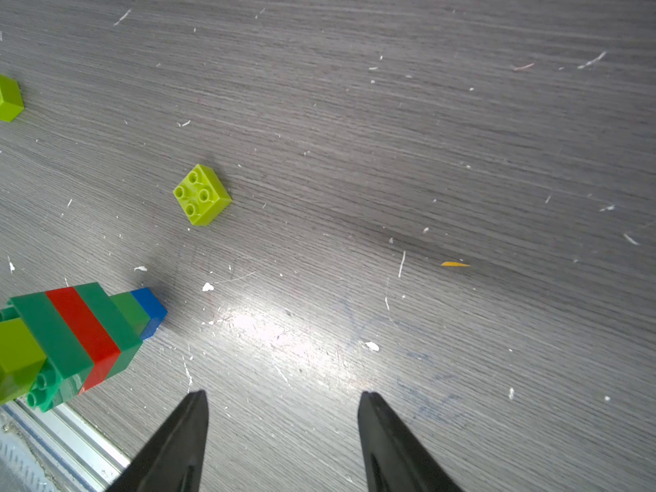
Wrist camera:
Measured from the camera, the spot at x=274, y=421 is 21.7 cm away.
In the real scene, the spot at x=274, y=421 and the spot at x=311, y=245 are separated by 13.6 cm, point to point.
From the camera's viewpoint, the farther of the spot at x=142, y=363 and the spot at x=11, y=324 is the spot at x=142, y=363.
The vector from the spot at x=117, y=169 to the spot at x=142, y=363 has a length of 18.0 cm.
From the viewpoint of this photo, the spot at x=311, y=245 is 20.4 cm away.
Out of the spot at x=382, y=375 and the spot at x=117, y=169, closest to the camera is the spot at x=382, y=375.
